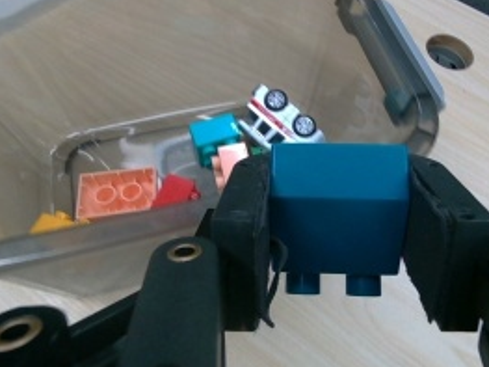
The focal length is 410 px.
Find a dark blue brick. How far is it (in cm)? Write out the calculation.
Pixel: (337, 205)
Opposite edges: (339, 144), (339, 272)
Apparent span = 272 - 144 = 128 px
Actual span: about 3.1 cm
Distance = focal length * actual span / apparent span = 410 * 3.1 / 128 = 9.9 cm
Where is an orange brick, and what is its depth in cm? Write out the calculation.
Pixel: (116, 192)
Opposite edges: (77, 197), (156, 189)
Apparent span = sqrt((156 - 77)^2 + (197 - 189)^2) = 79 px
Actual span: about 4.9 cm
Distance = focal length * actual span / apparent span = 410 * 4.9 / 79 = 25.4 cm
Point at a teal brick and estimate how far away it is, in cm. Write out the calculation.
Pixel: (214, 135)
Opposite edges: (193, 146), (240, 134)
Apparent span = sqrt((240 - 193)^2 + (146 - 134)^2) = 49 px
Actual span: about 3.3 cm
Distance = focal length * actual span / apparent span = 410 * 3.3 / 49 = 27.6 cm
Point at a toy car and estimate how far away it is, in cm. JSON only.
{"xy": [281, 114], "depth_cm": 28.4}
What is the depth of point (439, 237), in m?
0.076
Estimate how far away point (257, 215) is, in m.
0.074
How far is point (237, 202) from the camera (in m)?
0.078
